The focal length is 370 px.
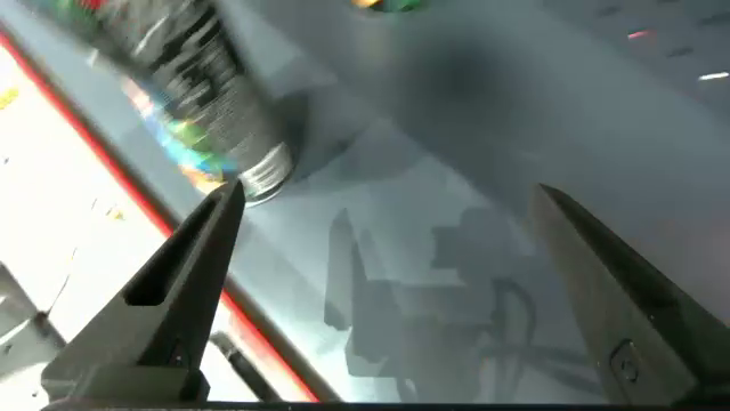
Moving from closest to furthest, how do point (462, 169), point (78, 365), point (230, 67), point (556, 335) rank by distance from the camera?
point (78, 365), point (230, 67), point (556, 335), point (462, 169)

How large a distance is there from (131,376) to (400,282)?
0.565 ft

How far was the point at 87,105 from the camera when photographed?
269 mm

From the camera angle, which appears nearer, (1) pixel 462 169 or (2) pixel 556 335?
(2) pixel 556 335

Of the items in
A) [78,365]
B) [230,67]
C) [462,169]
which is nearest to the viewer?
[78,365]

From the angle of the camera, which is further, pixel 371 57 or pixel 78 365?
pixel 371 57

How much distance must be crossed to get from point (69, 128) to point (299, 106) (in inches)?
6.37

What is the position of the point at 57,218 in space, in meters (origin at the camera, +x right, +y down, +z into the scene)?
(-0.195, 0.009, 0.237)

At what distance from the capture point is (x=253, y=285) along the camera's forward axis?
0.734 ft

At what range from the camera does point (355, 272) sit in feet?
0.737

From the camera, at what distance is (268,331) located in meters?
0.216

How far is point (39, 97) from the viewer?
26.9 centimetres

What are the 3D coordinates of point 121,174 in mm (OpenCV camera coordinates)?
(-162, -20, 248)

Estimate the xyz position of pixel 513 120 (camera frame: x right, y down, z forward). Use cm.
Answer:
(10.4, -5.8, 25.6)

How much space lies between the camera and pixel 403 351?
8.20 inches

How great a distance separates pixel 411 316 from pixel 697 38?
0.978 ft

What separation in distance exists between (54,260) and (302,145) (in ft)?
0.555

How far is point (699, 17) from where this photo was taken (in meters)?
0.282

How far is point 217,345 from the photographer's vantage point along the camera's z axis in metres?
0.214

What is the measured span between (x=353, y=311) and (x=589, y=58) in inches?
9.76

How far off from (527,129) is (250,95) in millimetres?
182

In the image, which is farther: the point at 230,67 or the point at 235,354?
the point at 235,354

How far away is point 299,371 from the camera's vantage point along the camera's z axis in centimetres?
20.8
